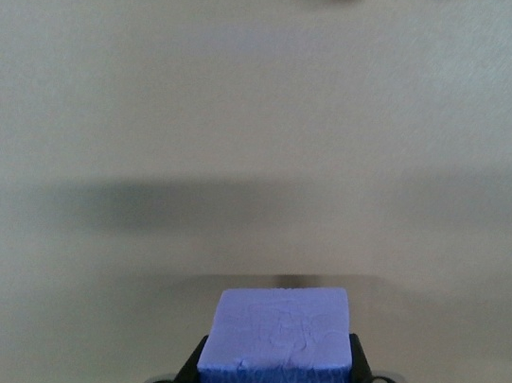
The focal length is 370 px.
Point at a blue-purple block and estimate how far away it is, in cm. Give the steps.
Pixel: (274, 365)
Endpoints: (198, 365), (350, 365)
Size in the image = 350 - 198 = 152 px
Actual size ≈ 5.3 cm
Distance = focal length * actual size / size in the image = 370 * 5.3 / 152 = 12.9 cm
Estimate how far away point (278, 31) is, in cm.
18.7
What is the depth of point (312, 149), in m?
0.20
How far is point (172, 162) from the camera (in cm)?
20.9
